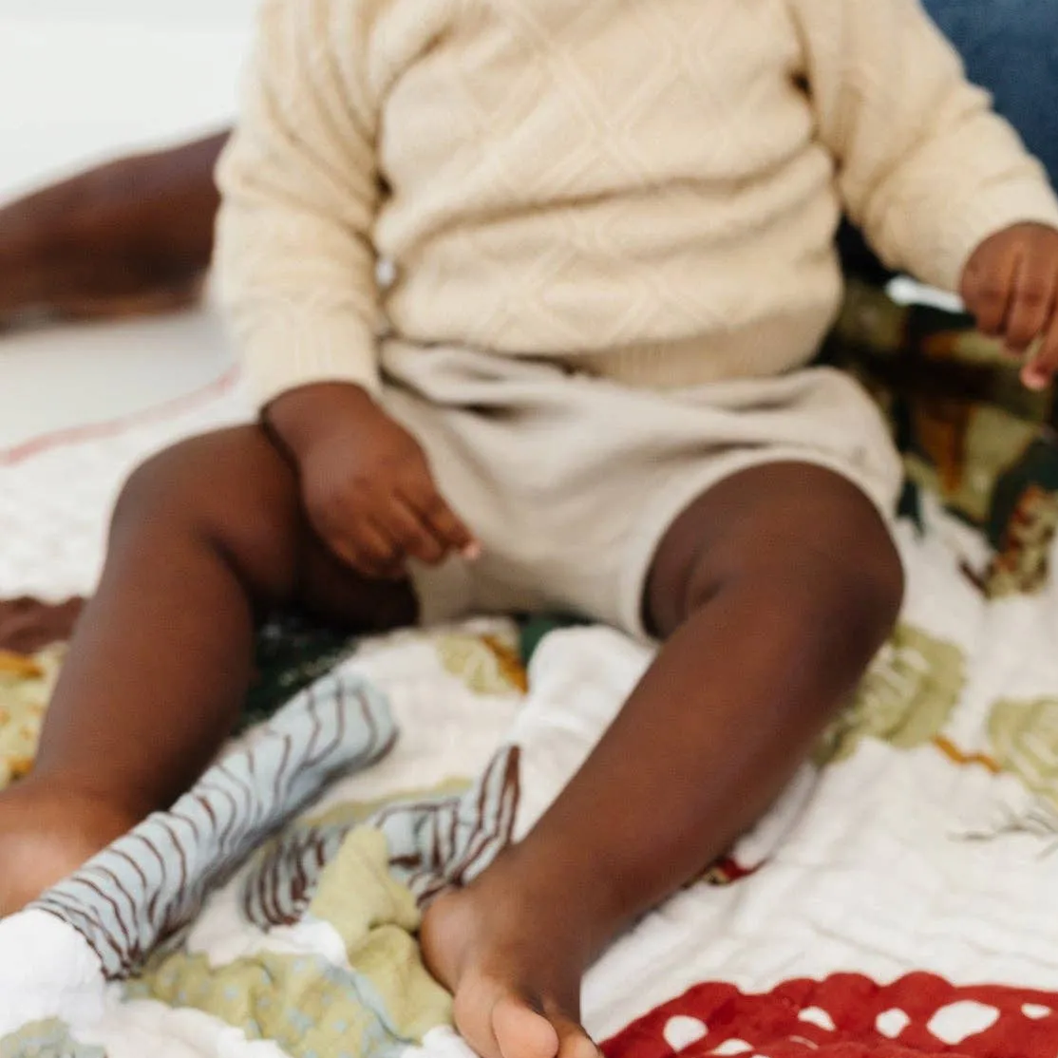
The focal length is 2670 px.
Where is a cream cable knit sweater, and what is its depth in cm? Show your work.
Pixel: (594, 119)
Edges: (224, 156), (981, 94)
Size in the image = sqrt((981 - 224)^2 + (156 - 94)^2) = 760 px
Physical size: about 28.9 cm
Depth = focal length * physical size / size in the image = 2670 * 28.9 / 760 = 101.5 cm
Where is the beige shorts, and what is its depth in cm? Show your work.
Pixel: (601, 469)
Edges: (442, 490), (888, 437)
Size in the image = sqrt((888 - 442)^2 + (490 - 437)^2) = 449 px
Physical size: about 17.1 cm
Depth = focal length * physical size / size in the image = 2670 * 17.1 / 449 = 101.7 cm
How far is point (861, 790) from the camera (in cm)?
94.1
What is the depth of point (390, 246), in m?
1.040
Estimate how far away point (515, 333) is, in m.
1.016
